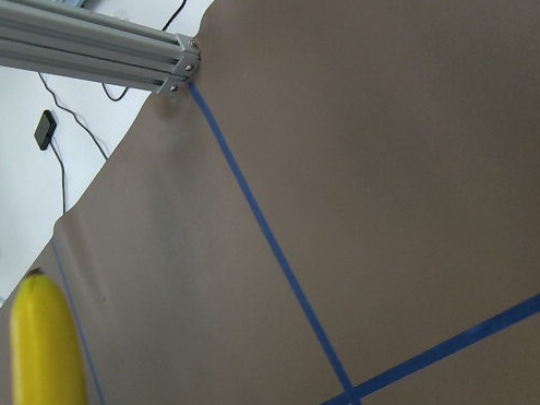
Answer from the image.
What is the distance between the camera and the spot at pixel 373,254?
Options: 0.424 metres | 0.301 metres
0.424 metres
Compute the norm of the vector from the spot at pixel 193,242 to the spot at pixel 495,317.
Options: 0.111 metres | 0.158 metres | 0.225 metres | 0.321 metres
0.321 metres
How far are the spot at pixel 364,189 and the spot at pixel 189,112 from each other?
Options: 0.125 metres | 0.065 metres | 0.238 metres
0.238 metres
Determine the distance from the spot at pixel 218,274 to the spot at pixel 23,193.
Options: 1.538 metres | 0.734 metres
0.734 metres
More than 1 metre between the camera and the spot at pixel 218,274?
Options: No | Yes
No
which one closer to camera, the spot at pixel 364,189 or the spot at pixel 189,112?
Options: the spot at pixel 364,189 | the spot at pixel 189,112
the spot at pixel 364,189
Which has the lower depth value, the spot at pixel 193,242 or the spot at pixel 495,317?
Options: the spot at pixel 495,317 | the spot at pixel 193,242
the spot at pixel 495,317
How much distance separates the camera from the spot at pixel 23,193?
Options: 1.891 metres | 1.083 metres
1.083 metres
